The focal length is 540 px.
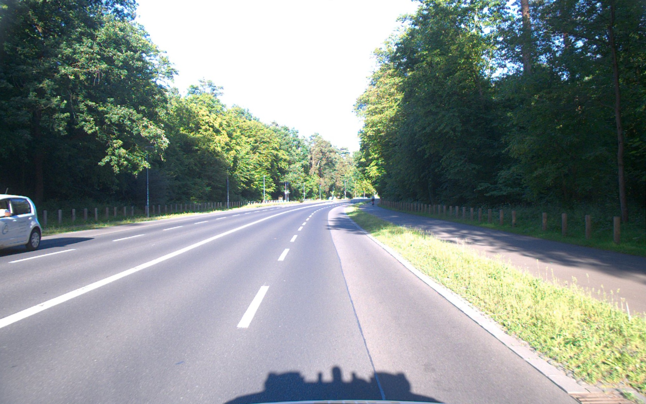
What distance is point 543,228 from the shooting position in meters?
20.1

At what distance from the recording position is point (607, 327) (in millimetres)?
5847

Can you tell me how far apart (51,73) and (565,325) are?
1030 inches

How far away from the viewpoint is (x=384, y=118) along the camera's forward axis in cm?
5206

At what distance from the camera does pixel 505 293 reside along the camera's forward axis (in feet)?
27.0

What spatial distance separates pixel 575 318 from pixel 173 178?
5290 centimetres

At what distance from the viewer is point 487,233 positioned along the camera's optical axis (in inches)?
816

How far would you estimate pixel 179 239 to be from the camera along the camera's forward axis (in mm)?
18758

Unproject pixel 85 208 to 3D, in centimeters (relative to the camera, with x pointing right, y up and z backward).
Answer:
(-1481, -58, -3316)

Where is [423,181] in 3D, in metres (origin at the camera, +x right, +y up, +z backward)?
(8.52, 1.45, -48.80)

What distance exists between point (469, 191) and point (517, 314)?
27622 mm

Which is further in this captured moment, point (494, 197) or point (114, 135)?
point (494, 197)

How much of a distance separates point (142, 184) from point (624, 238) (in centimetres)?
4119

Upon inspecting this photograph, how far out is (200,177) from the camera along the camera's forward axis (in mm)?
66356

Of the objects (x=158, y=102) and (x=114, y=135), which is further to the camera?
(x=158, y=102)

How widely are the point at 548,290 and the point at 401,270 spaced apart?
12.8 feet

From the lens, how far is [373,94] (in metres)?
54.9

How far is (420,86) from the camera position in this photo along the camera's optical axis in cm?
3647

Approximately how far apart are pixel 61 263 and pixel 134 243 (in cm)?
480

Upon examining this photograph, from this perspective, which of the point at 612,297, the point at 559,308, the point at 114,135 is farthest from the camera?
the point at 114,135

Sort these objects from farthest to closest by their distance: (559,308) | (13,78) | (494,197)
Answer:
(494,197) > (13,78) > (559,308)

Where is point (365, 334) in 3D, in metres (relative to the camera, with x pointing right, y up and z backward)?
(0.43, -1.47, -6.19)

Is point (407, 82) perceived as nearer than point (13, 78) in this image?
No
